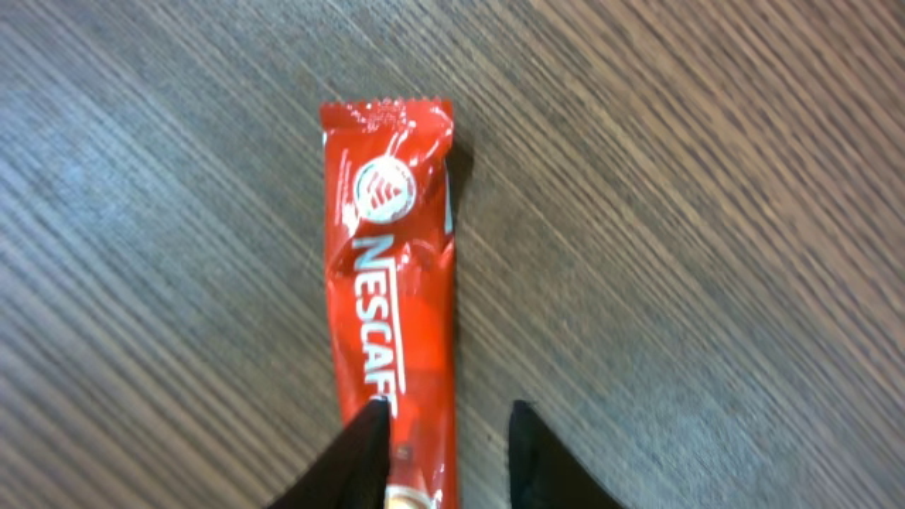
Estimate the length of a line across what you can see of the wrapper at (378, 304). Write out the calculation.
Actual size ≈ 3.0 cm
Edge pixels: (329, 305), (453, 304)
Size in pixels = √((453 − 329)² + (305 − 304)²) = 124 px
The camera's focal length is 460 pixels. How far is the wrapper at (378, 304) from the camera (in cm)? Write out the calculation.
Depth = focal length × actual size ÷ size in pixels = 460 × 3.0 ÷ 124 = 11.1 cm
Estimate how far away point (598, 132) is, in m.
0.109
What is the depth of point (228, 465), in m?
0.133
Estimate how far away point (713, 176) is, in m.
0.109
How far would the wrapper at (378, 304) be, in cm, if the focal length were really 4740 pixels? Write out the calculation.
Depth = focal length × actual size ÷ size in pixels = 4740 × 3.0 ÷ 124 = 114.7 cm
